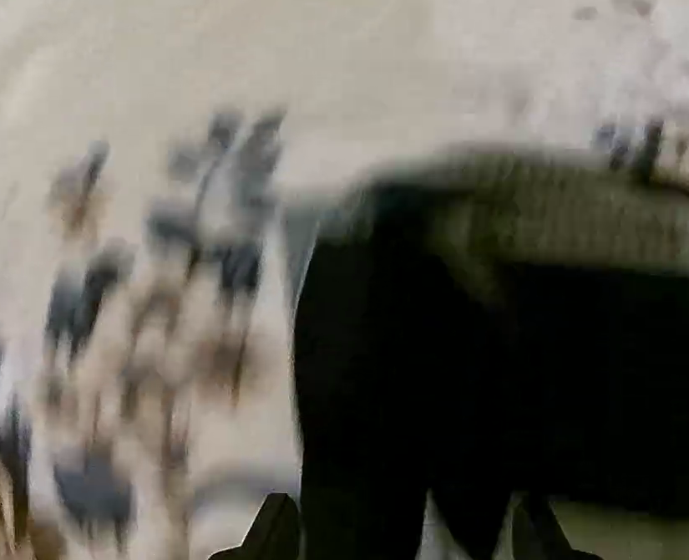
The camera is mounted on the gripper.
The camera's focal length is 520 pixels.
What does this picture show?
It is a blurry close view of a dark item with a textured grey-green upper edge, in front of a pale patterned surface, seen from above a gripper.

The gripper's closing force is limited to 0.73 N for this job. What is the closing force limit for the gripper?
0.73 N

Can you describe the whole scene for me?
A large, very dark shape with a grey-green textured band along its top fills much of the right side. Behind it is a pale cream surface with a blurry pattern in blue-grey and tan, mostly on the left. The tips of a dark gripper show at the bottom edge.

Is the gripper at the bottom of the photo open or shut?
The gripper looks open, with its two tips apart.

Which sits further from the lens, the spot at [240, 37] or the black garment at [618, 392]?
the spot at [240, 37]

